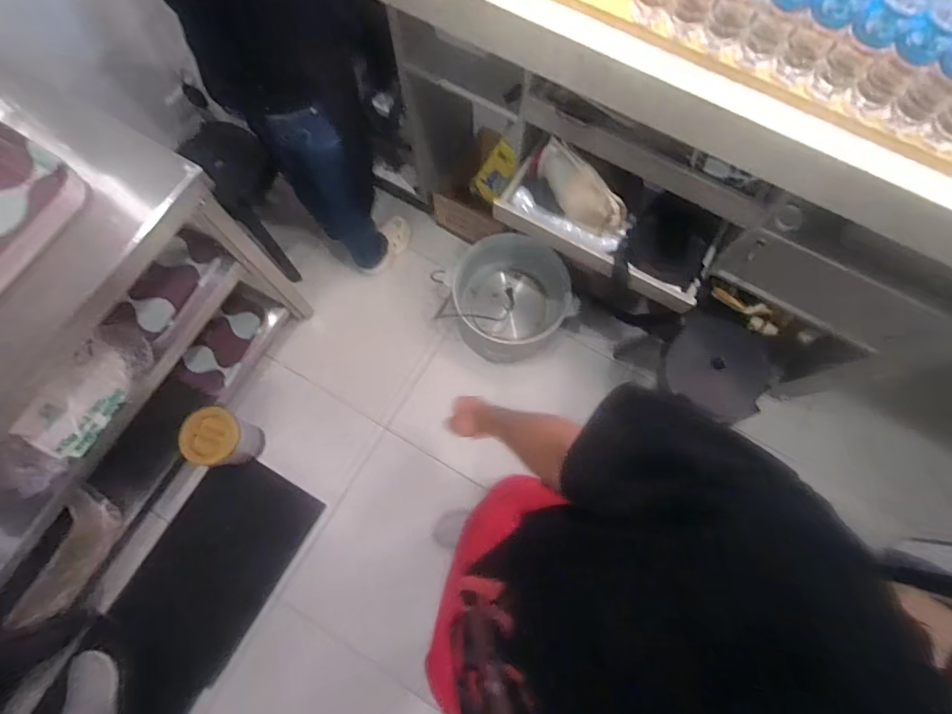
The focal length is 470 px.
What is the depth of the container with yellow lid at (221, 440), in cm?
142.4
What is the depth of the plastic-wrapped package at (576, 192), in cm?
111.8
